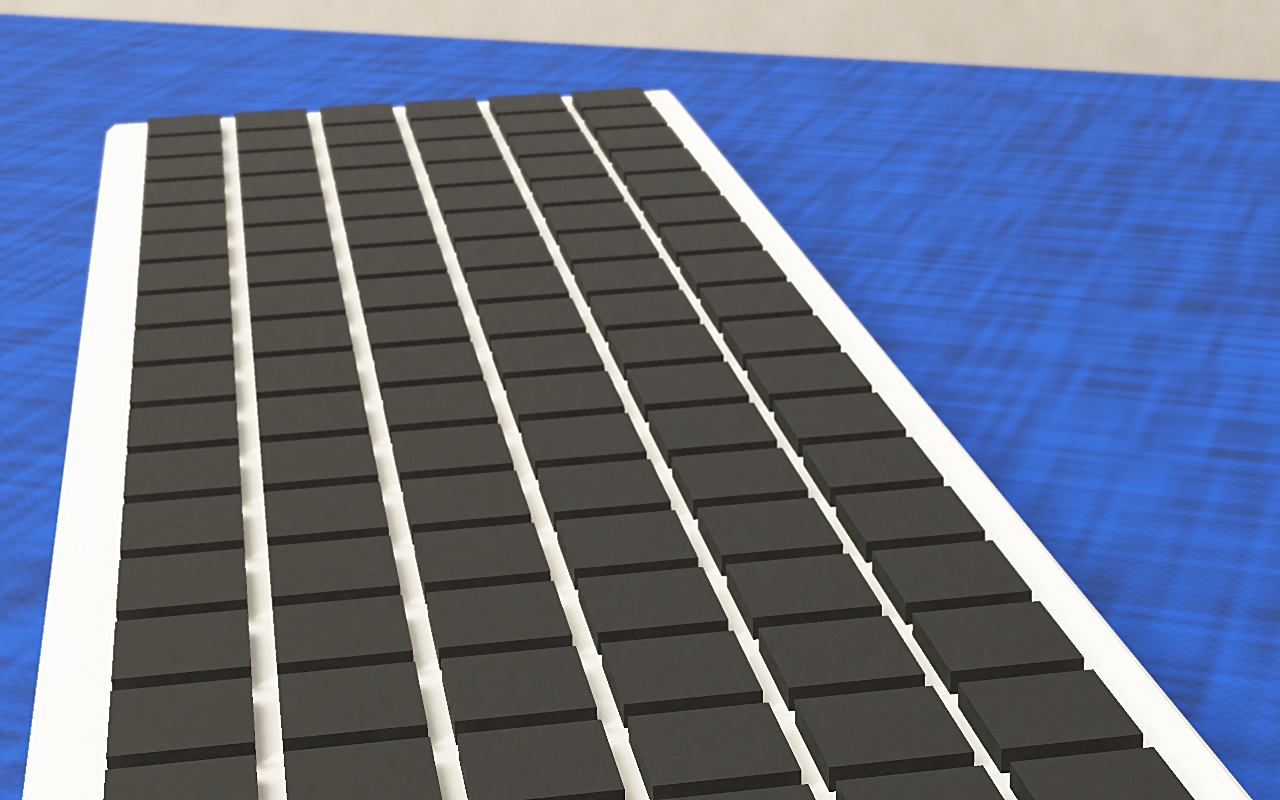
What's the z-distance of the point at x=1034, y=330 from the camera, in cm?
44.7 centimeters
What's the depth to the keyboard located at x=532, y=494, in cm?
34.3 centimeters
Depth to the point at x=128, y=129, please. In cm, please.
54.9 centimeters
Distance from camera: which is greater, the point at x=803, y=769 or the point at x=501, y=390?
the point at x=501, y=390
